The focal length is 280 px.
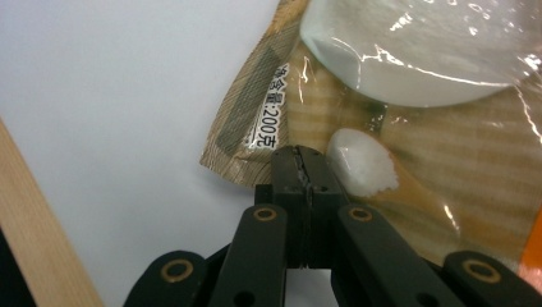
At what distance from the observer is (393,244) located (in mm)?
61

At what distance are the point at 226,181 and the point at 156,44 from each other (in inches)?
3.48

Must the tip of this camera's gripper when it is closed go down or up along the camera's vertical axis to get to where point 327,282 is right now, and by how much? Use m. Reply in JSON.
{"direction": "down", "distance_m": 0.037}

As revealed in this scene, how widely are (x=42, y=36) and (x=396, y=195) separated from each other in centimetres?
19.2

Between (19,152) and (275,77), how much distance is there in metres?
0.124

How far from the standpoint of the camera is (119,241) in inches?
4.55

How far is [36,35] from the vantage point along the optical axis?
15.1cm

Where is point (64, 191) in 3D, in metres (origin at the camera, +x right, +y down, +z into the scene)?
(-0.091, 0.016, 0.123)

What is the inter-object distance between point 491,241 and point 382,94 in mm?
62

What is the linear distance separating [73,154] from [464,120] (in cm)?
16.4

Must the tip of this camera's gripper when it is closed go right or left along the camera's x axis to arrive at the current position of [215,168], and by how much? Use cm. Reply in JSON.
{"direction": "left", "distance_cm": 2.9}

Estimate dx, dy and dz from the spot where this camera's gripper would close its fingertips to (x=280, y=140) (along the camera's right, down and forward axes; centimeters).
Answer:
(-0.5, -1.4, -0.8)

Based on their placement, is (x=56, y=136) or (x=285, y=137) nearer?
(x=285, y=137)

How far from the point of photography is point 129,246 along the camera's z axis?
0.377 ft

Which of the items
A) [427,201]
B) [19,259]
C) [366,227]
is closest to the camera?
[366,227]

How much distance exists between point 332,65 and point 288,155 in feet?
0.141

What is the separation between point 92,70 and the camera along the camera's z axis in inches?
5.55

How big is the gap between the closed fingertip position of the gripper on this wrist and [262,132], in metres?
0.022

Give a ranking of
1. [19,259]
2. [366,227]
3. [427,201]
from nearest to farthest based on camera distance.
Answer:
[366,227] < [427,201] < [19,259]

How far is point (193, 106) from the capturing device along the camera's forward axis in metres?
0.132

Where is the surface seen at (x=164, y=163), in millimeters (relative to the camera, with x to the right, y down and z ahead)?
(-47, 4, 124)

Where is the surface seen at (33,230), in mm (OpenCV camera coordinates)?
(-101, 33, 118)

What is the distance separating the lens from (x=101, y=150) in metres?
0.128

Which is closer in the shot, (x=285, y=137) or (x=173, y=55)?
(x=285, y=137)

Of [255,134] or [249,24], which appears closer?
[255,134]

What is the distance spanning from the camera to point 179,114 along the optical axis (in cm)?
13.1

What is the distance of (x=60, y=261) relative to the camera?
0.373 feet
